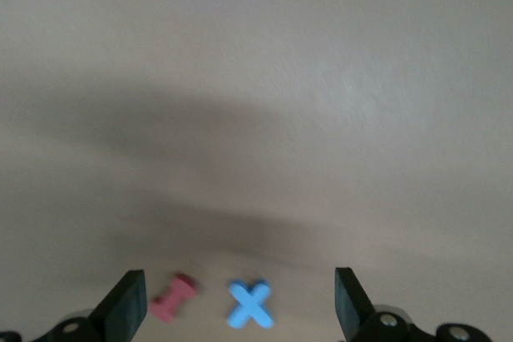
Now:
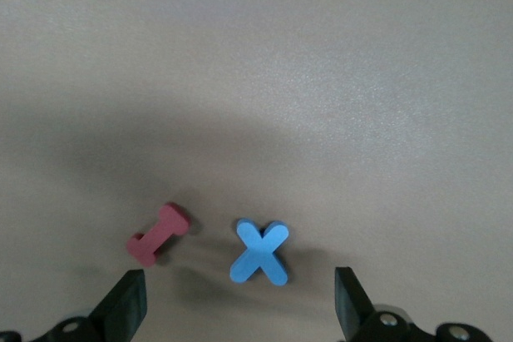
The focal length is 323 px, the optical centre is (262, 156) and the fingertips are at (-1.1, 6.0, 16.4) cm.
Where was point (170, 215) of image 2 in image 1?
[179, 286]
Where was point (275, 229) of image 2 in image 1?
[260, 289]
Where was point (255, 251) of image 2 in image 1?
[246, 305]
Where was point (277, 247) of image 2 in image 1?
[262, 301]
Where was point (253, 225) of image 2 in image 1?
[243, 286]
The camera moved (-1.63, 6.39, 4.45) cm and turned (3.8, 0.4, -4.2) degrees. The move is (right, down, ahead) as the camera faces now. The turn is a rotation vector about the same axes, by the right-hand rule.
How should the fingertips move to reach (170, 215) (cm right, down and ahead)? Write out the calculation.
In image 1: (179, 286)
Lens distortion: small
Without the rotation = (179, 286) rotated by (-3.8, -0.4, 4.2) degrees = (164, 305)
Parallax in y = 305 - 215 = 90 px
Pixels from centre = 305 - 156 = 149 px
Depth = (focal length * move down - pixels from centre * move ahead) / parallax = (323 * 6.39 - 149 * 4.45) / 90 = (2063.97 - 663.05) / 90 = 1400.92 / 90 = 15.6 cm
Right of the camera = (x - centre x) * depth / focal length = (170 - 262) * 15.6 / 323 = -4.4 cm
Down from the camera = (y - centre y) * depth / focal length = (215 - 156) * 15.6 / 323 = 2.8 cm
From the fingertips = (right, down, depth) - fingertips = (-4.4, 2.8, 15.6) - (-1.1, 6.0, 16.4) = (-3.3, -3.2, -0.8) cm
If I closed now, would that point be between the fingertips? no
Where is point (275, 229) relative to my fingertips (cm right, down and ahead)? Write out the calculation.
In image 1: (260, 289)
Lens distortion: small
Without the rotation = (260, 289) rotated by (-3.8, -0.4, 4.2) degrees = (247, 314)
Parallax in y = 314 - 229 = 85 px
Pixels from centre = 314 - 156 = 158 px
Depth = (focal length * move down - pixels from centre * move ahead) / parallax = (323 * 6.39 - 158 * 4.45) / 85 = (2063.97 - 703.1) / 85 = 1360.87 / 85 = 16.0 cm
Right of the camera = (x - centre x) * depth / focal length = (275 - 262) * 16.0 / 323 = 0.6 cm
Down from the camera = (y - centre y) * depth / focal length = (229 - 156) * 16.0 / 323 = 3.6 cm
From the fingertips = (right, down, depth) - fingertips = (0.6, 3.6, 16.0) - (-1.1, 6.0, 16.4) = (1.7, -2.4, -0.4) cm
If I closed now, would that point be between the fingertips? no
